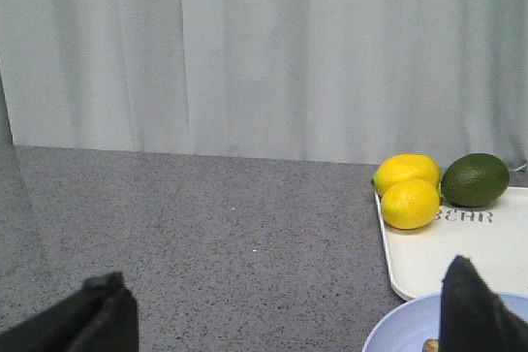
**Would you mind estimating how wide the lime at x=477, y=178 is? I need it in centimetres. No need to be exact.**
around 8 cm

